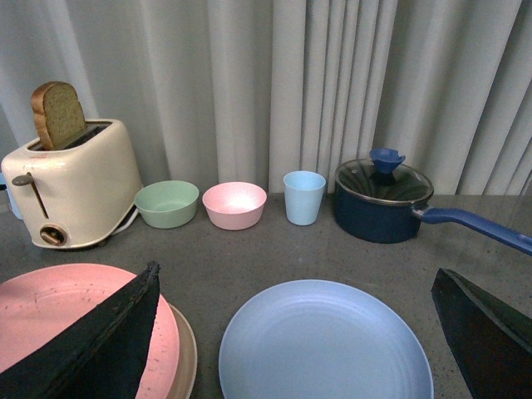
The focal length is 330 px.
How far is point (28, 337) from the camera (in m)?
0.37
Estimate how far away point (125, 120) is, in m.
0.66
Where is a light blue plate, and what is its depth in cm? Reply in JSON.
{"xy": [307, 338], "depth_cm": 39.9}
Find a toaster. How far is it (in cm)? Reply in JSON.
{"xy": [75, 190], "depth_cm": 48.3}
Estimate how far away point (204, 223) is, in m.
0.61
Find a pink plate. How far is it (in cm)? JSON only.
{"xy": [41, 301], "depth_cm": 39.2}
